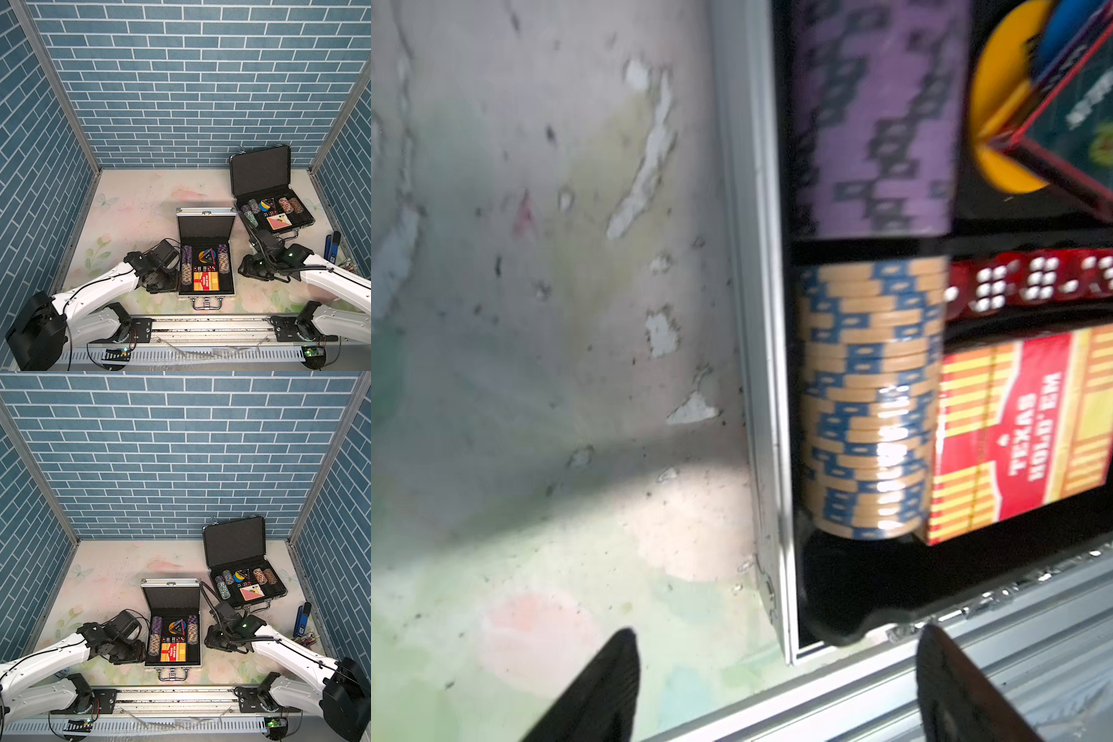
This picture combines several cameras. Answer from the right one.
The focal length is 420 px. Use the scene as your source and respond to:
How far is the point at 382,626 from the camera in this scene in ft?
0.41

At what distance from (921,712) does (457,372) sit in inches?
5.22

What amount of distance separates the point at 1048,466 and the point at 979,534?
0.03 meters

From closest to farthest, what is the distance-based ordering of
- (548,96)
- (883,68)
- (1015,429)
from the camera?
1. (883,68)
2. (548,96)
3. (1015,429)

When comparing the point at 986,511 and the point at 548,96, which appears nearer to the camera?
the point at 548,96

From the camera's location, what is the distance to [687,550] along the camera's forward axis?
14.2cm

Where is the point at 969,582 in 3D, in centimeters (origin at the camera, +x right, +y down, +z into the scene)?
(7.7, 6.7, 13.2)

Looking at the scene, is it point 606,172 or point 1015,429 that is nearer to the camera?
point 606,172

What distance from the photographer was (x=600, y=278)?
0.372ft

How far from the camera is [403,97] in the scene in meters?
0.10

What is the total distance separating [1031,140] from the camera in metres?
0.11

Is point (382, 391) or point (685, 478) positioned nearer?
point (382, 391)

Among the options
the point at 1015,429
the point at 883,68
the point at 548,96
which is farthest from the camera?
the point at 1015,429

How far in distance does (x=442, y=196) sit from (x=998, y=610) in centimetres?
27.3

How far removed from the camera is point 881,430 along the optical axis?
0.316ft

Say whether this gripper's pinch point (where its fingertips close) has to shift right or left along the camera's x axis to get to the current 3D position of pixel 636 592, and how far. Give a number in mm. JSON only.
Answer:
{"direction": "left", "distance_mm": 44}

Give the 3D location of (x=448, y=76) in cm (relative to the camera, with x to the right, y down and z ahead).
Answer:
(-6.1, -5.8, 9.6)

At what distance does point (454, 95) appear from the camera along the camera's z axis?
0.10 metres

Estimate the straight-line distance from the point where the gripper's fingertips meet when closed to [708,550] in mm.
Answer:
56

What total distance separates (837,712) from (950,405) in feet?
0.51

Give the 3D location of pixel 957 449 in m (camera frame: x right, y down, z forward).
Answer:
(0.069, 0.024, 0.125)

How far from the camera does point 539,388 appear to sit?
117 mm

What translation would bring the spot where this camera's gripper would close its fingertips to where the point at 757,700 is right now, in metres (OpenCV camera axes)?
(-0.002, 0.078, 0.078)

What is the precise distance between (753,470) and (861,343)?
6.1 cm

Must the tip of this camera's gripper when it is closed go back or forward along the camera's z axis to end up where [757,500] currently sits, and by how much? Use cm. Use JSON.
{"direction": "forward", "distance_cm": 4.3}

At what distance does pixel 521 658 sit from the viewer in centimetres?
13.8

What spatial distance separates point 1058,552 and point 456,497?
19.5cm
